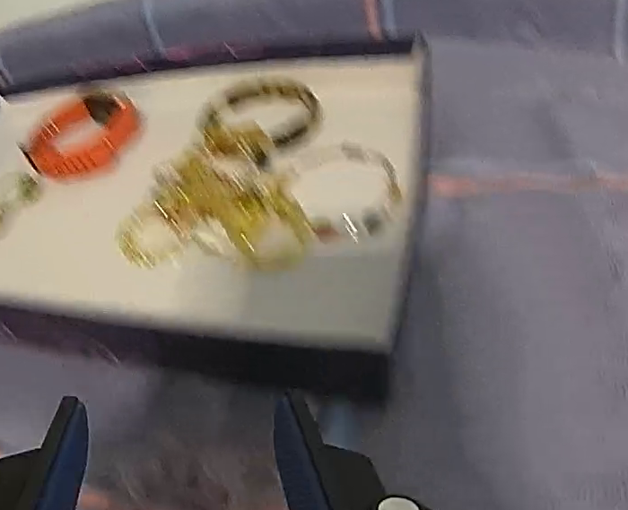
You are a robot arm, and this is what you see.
1. I'd like to know the distance between the surface at x=546, y=357 and the surface at x=191, y=464.
about 11.6 cm
2. I'd like to know the distance between the surface at x=388, y=238 and the surface at x=23, y=133.
about 25.9 cm
3. I'd like to know the distance between the surface at x=322, y=126 and the surface at x=511, y=179.
about 9.6 cm
4. depth of the surface at x=322, y=126
about 26.5 cm
5. What's the depth to the surface at x=388, y=238?
about 20.8 cm
